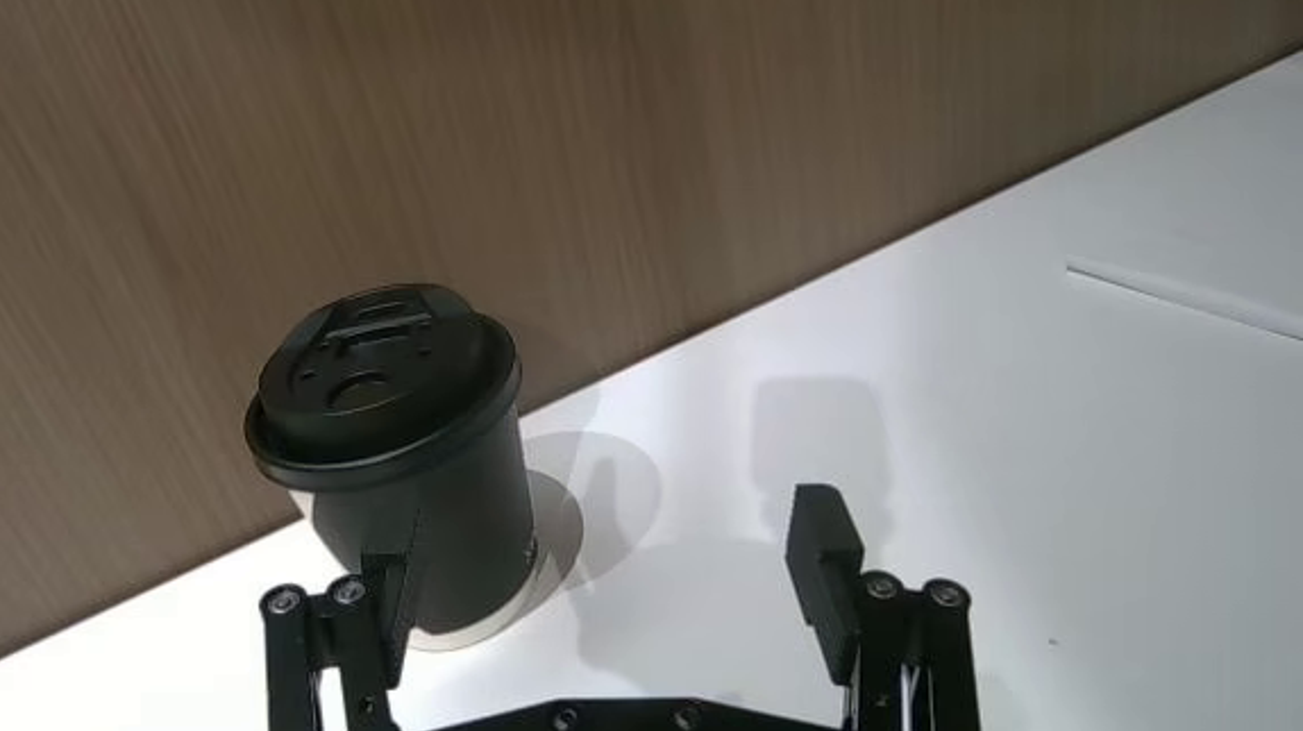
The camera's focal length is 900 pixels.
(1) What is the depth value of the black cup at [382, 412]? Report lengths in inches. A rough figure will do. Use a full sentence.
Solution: From the viewpoint of this photo, the black cup at [382, 412] is 10 in away.
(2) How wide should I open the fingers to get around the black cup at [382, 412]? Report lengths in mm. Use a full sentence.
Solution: The black cup at [382, 412] is roughly 81 mm across.
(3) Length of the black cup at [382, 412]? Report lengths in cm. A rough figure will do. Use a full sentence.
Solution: Measured along its longest side, the black cup at [382, 412] is about 11 cm.
